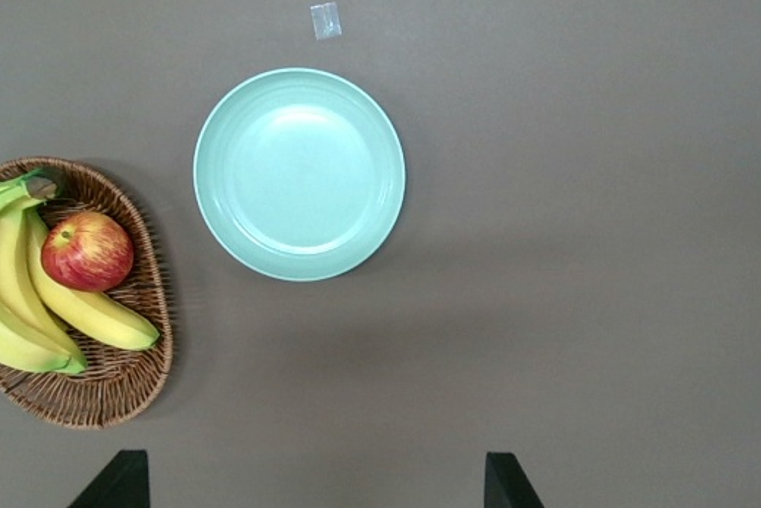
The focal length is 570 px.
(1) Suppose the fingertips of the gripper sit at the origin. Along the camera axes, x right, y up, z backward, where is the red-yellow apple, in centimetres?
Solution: (-22.7, 5.8, -34.1)
